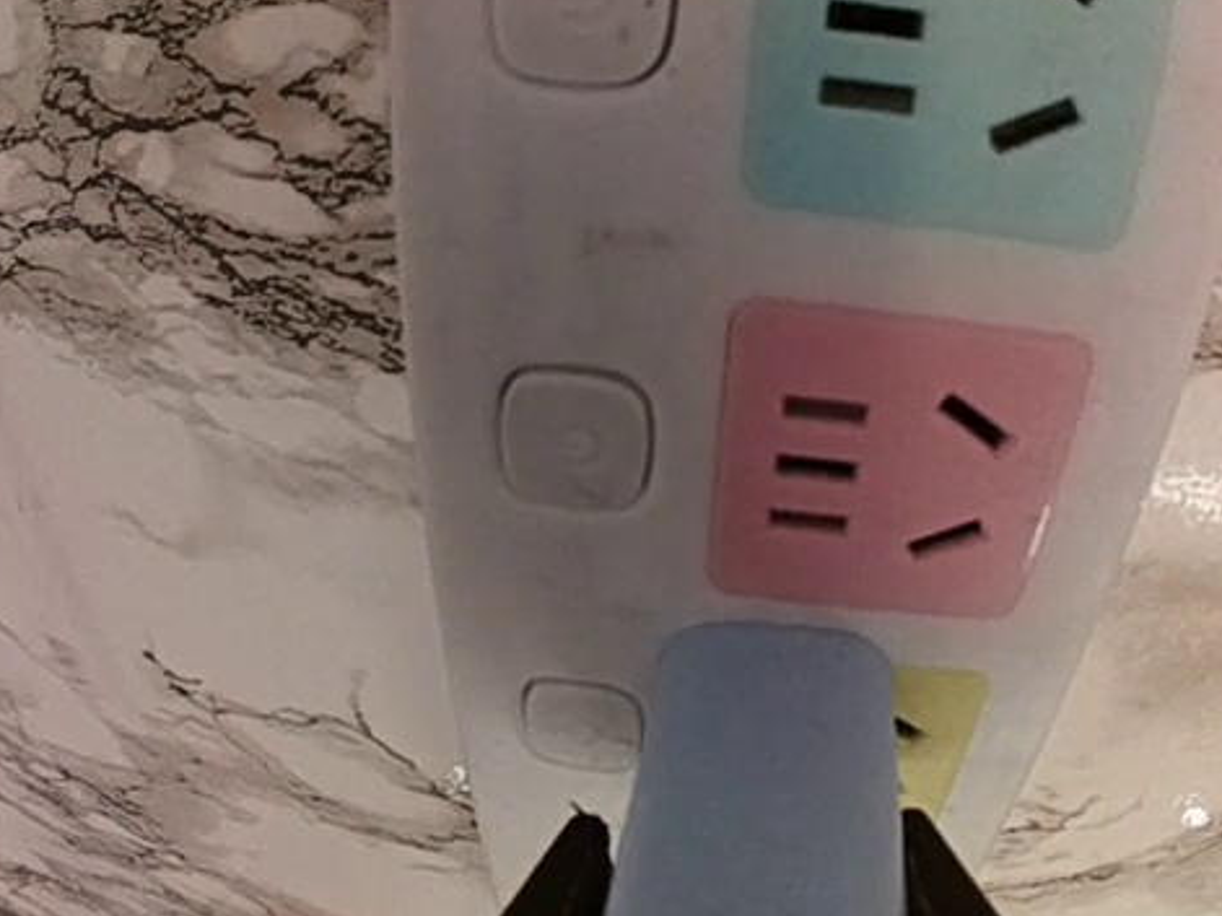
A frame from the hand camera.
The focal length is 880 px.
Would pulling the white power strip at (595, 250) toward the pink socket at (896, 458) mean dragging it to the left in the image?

No.

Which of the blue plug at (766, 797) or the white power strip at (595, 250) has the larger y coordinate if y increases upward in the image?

The white power strip.

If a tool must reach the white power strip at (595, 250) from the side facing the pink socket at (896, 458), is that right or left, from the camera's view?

Right.

